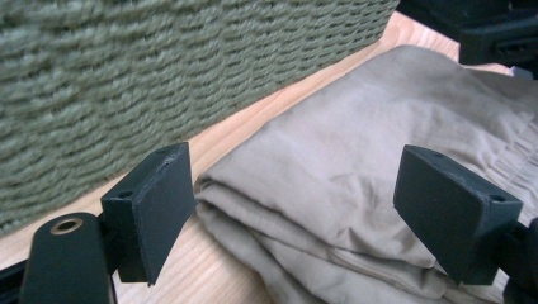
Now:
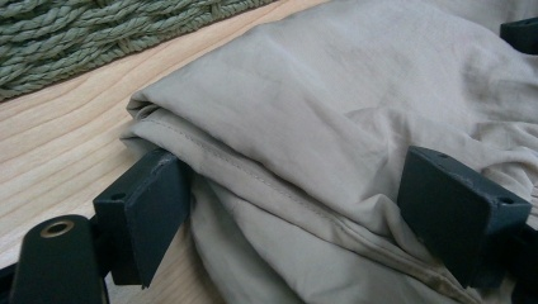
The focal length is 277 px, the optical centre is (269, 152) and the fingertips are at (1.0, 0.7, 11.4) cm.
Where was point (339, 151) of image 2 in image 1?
[326, 202]
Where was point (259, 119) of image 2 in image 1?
[277, 187]
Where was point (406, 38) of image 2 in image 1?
[365, 123]
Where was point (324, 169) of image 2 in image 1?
[318, 212]
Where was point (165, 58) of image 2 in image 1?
[207, 141]
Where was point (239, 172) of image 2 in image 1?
[268, 221]
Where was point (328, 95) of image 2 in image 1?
[318, 167]
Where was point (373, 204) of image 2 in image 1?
[348, 234]
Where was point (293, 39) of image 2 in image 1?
[293, 130]
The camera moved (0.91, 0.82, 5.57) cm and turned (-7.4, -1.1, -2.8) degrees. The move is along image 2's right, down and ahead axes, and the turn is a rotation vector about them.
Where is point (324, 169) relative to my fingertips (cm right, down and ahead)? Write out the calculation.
Same point in image 1: (318, 212)
Lens distortion: small
With the camera's turn undone = (318, 212) rotated by (7.4, 1.1, 2.8) degrees = (320, 178)
Parallax in y = 178 - 169 = 9 px, too small to triangulate
Estimated depth ~ 9.0 cm
Right of the camera = (x - centre x) * depth / focal length = (324 - 269) * 9.0 / 277 = 1.8 cm
Down from the camera = (y - centre y) * depth / focal length = (169 - 152) * 9.0 / 277 = 0.6 cm
Offset = (right, down, depth) - fingertips = (1.8, 0.6, 9.0) - (1.0, 0.7, 11.4) = (0.8, -0.1, -2.4) cm
Between the fingers? yes
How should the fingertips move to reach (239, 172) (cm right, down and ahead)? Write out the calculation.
Same point in image 1: (268, 221)
Lens distortion: small
With the camera's turn undone = (268, 221) rotated by (7.4, 1.1, 2.8) degrees = (271, 184)
Parallax in x = 271 - 239 = 32 px
Pixels from centre = 271 - 269 = 2 px
Depth = (focal length * move right - pixels from centre * move ahead) / parallax = (277 * 0.91 - 2 * 5.57) / 32 = (252.07 - 11.14) / 32 = 240.93 / 32 = 7.5 cm
Right of the camera = (x - centre x) * depth / focal length = (239 - 269) * 7.5 / 277 = -0.8 cm
Down from the camera = (y - centre y) * depth / focal length = (172 - 152) * 7.5 / 277 = 0.5 cm
Offset = (right, down, depth) - fingertips = (-0.8, 0.5, 7.5) - (1.0, 0.7, 11.4) = (-1.8, -0.2, -3.9) cm
Between the fingers? maybe
